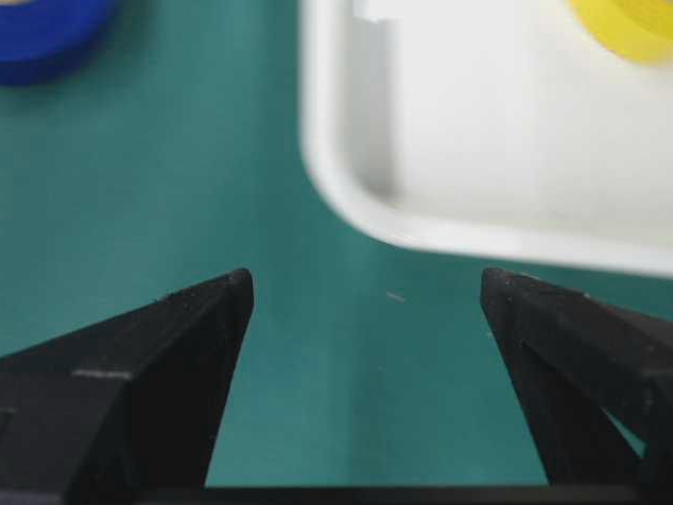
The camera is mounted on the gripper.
range to the surface at [477, 20] = 28cm
the surface at [340, 108] distance from viewpoint = 21cm
depth at the surface at [354, 124] = 26cm
distance camera to the surface at [16, 430] = 7cm
